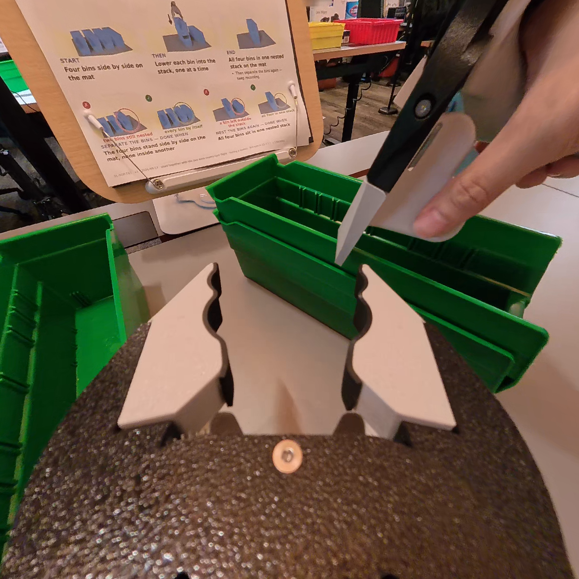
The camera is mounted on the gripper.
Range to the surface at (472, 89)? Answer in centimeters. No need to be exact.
Around 11 cm
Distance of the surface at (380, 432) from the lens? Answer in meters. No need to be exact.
Around 0.07 m
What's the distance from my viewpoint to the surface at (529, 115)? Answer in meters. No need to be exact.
Around 0.10 m
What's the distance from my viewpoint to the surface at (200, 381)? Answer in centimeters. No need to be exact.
Around 7 cm
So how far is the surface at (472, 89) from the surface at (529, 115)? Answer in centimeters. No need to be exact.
Around 3 cm
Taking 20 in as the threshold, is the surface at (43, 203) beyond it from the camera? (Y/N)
Y
